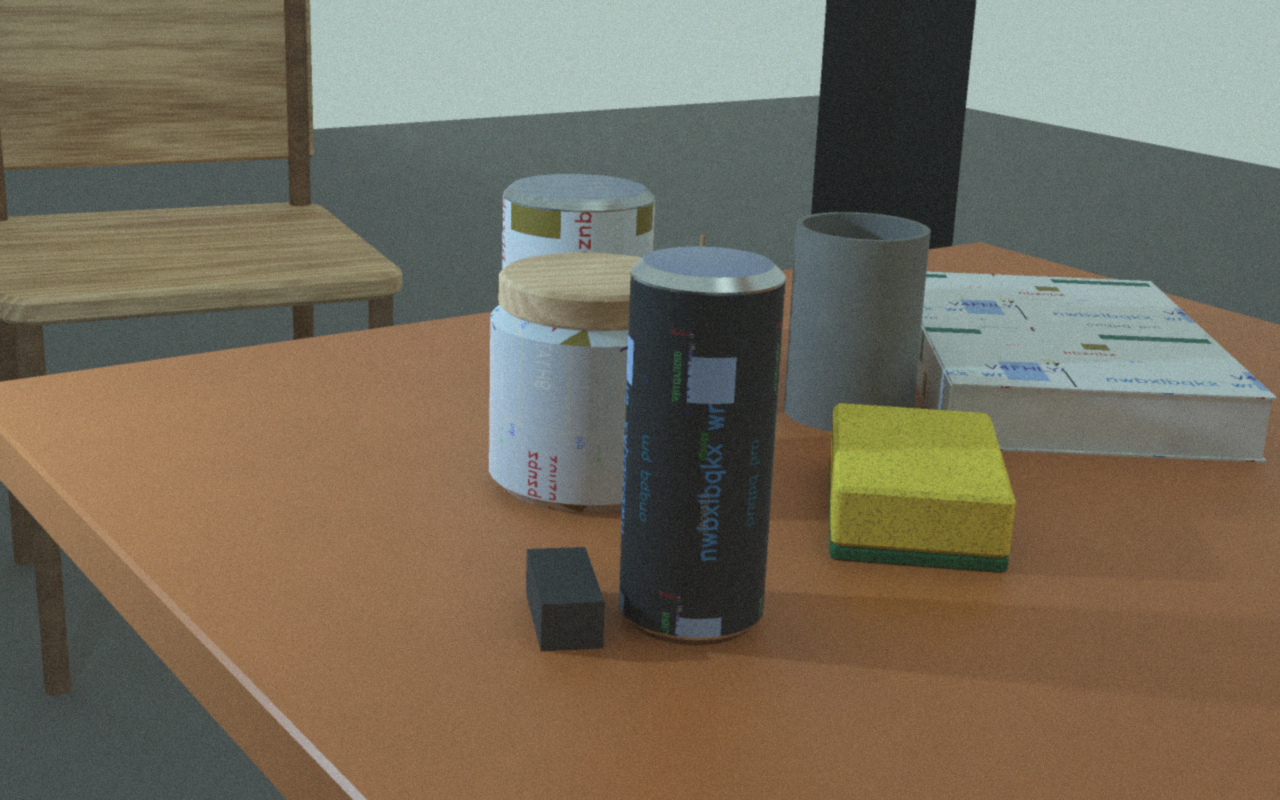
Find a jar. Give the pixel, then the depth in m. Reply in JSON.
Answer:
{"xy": [561, 380], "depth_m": 0.676}

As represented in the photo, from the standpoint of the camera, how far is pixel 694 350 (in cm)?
54.8

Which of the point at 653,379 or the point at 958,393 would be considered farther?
the point at 958,393

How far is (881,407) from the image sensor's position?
0.75 meters

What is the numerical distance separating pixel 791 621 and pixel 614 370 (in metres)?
0.13

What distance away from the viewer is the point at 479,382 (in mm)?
864

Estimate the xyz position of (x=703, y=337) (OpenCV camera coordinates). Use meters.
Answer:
(0.021, -0.021, 0.546)

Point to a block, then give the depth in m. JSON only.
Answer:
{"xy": [564, 599], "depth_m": 0.576}

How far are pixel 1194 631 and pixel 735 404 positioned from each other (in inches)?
7.89

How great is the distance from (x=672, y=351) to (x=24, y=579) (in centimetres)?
179.8

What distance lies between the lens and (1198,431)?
2.590ft

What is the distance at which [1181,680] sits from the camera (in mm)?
574

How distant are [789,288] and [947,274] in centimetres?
12.2

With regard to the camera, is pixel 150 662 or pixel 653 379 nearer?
pixel 653 379

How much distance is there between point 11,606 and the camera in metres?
2.06

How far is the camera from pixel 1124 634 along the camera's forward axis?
1.993ft

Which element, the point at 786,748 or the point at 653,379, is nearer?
the point at 786,748

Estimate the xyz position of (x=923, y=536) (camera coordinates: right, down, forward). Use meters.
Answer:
(0.112, 0.054, 0.654)

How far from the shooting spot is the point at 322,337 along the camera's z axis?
932 millimetres
